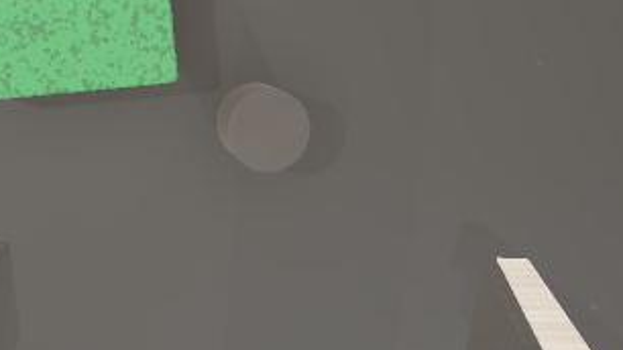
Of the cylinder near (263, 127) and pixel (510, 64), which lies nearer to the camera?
cylinder near (263, 127)

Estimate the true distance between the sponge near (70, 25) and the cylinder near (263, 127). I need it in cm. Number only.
9.8

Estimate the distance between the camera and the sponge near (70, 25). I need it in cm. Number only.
32.9

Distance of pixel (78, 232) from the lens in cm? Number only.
38.3

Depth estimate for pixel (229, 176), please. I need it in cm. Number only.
39.7

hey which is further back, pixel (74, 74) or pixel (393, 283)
pixel (393, 283)

